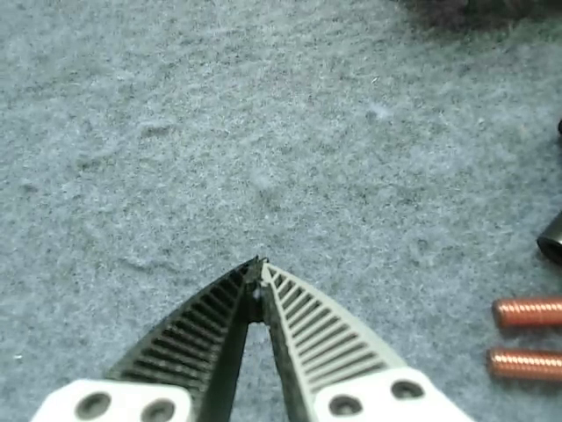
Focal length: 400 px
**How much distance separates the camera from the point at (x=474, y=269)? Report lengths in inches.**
Approx. 5.4 inches

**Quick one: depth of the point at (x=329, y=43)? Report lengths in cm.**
Approx. 16.7 centimetres

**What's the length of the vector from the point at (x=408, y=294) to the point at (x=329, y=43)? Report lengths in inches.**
Approx. 4.2 inches

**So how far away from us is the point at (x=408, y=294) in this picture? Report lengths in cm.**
Approx. 14.0 centimetres

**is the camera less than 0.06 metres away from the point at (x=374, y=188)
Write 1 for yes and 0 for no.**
0

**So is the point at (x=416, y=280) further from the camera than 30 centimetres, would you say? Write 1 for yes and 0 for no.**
0

